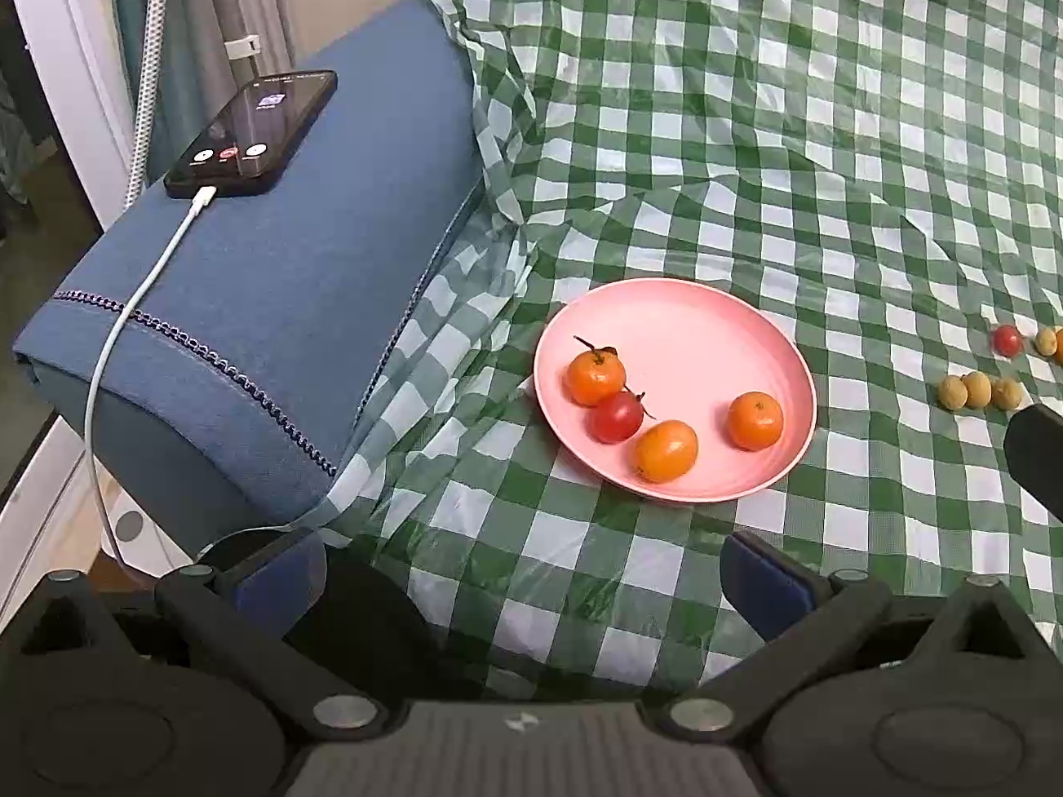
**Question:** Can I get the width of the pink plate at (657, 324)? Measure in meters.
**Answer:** ~0.197 m

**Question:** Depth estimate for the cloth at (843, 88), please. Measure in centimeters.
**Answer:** ~56.7 cm

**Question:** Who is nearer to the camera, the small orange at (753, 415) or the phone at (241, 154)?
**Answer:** The phone

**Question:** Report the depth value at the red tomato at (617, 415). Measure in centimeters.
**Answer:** ~38.0 cm

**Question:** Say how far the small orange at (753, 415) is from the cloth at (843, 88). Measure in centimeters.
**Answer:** ~46.7 cm

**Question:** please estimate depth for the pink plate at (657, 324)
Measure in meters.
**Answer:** ~0.455 m

